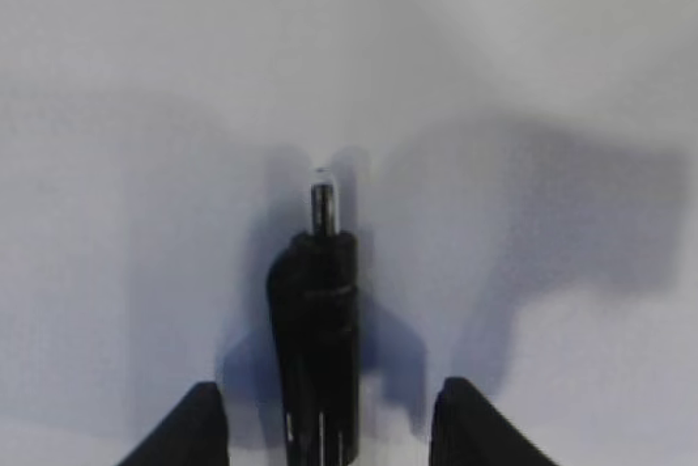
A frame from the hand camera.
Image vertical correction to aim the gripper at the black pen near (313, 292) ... Up.
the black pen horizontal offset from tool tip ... 2 millimeters left.
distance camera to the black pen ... 107 millimeters.
